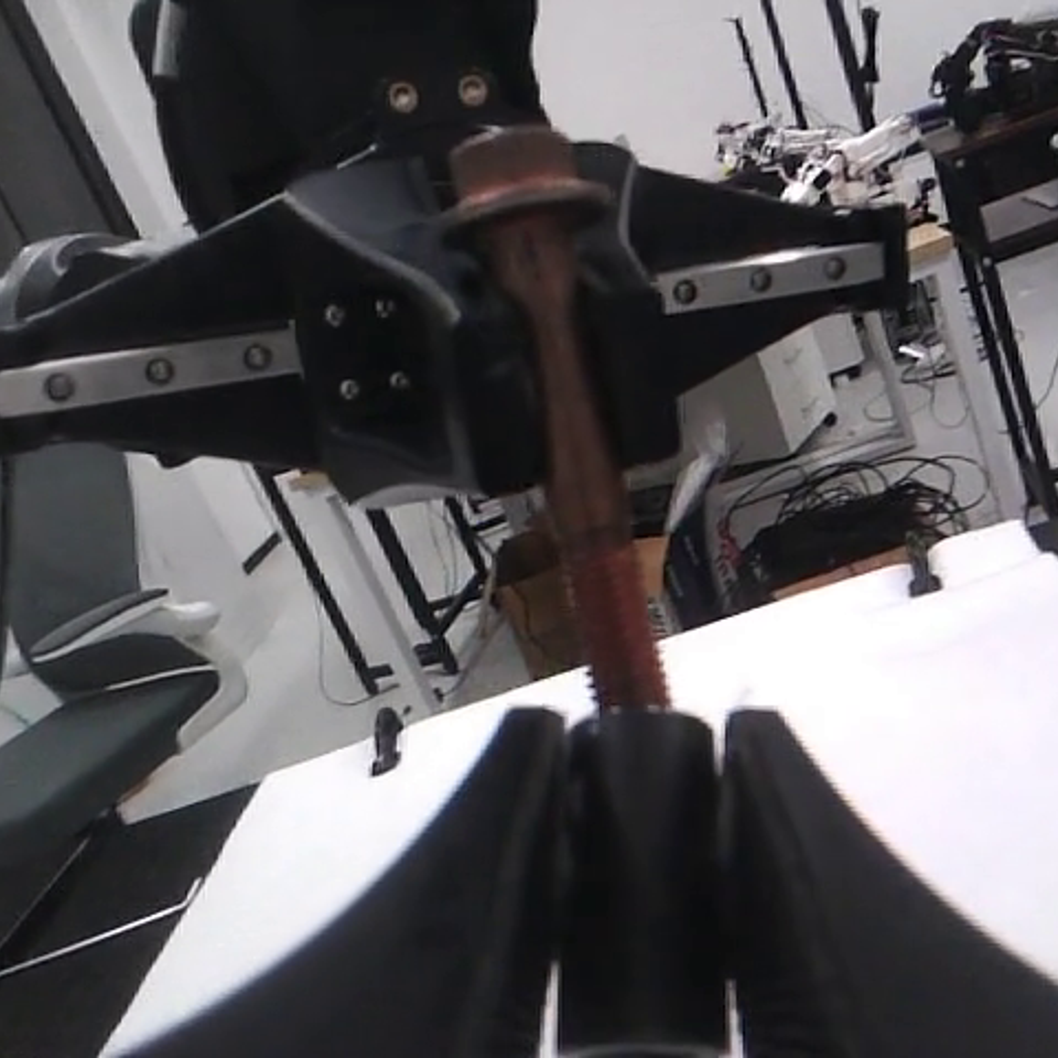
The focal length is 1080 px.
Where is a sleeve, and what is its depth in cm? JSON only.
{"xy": [644, 895], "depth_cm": 10.4}
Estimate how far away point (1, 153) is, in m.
3.784
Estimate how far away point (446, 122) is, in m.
0.205
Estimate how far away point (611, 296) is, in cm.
12.7
